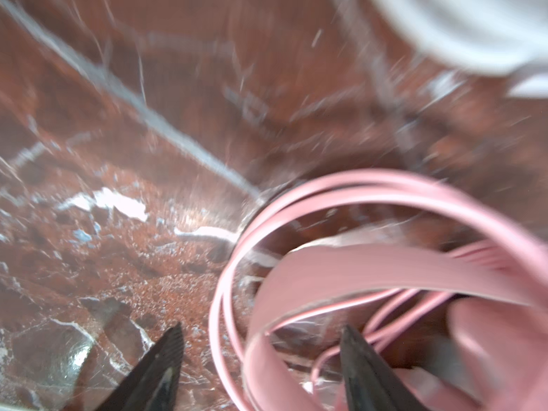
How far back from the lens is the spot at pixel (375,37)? 11.1 cm
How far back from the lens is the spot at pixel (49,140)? 12.1 cm
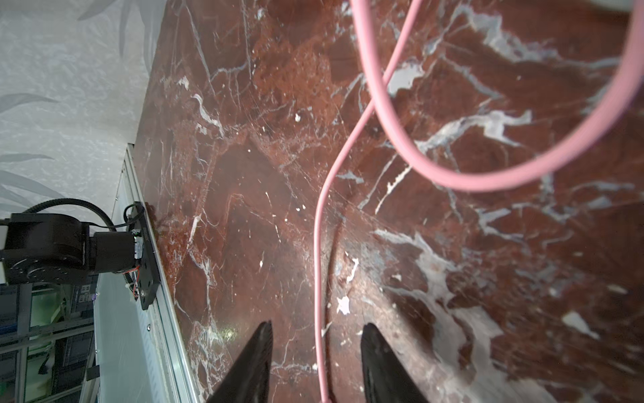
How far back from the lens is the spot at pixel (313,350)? 14.9 cm
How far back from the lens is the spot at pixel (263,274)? 18.9 cm
